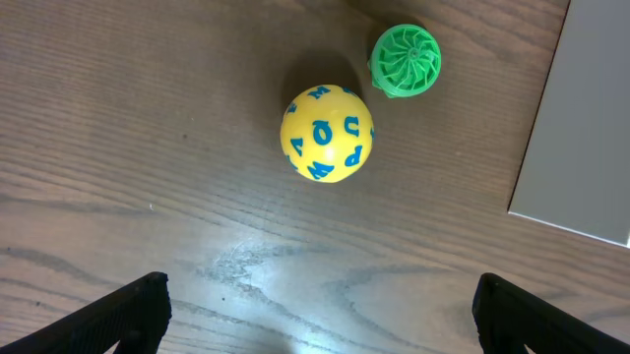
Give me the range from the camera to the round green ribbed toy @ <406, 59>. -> 22.7 cm
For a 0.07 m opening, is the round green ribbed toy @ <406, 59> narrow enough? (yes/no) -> yes
